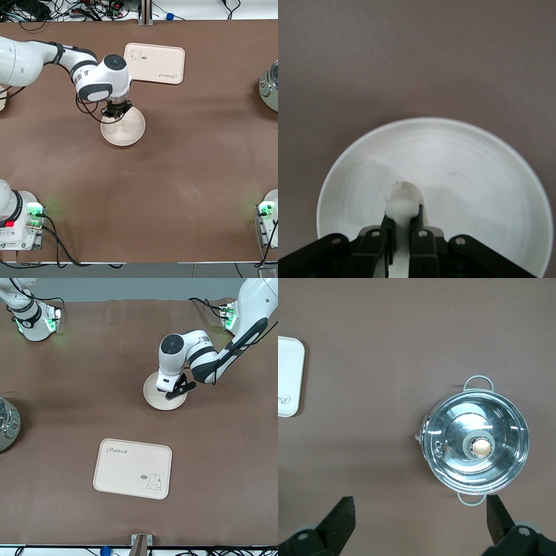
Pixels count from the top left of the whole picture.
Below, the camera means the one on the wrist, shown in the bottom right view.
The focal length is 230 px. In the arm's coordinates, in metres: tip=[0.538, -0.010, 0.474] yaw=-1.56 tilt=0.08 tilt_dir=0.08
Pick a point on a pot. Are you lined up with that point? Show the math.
Pot: pixel (475, 446)
Where the gripper would land: (430, 437)
Error right in the picture ≈ 0.095 m
Error up in the picture ≈ -0.011 m
Picture right, in the arm's axes = (cos(yaw), sin(yaw)) = (cos(-1.56), sin(-1.56)) = (0.011, -1.000)
Picture up, in the arm's axes = (-sin(yaw), cos(yaw)) = (1.000, 0.011)
Move = error right × picture right + error up × picture up = 0.095 × (0.011, -1.000) + (-0.011) × (1.000, 0.011) = (-0.010, -0.095) m
New position = tip + move = (0.538, -0.010) + (-0.010, -0.095) = (0.528, -0.105) m
Distance to move = √((-0.010)² + (-0.095)²) = 0.096 m
Lined up (within 0.02 m)? 0.096 ≥ 0.02, so no
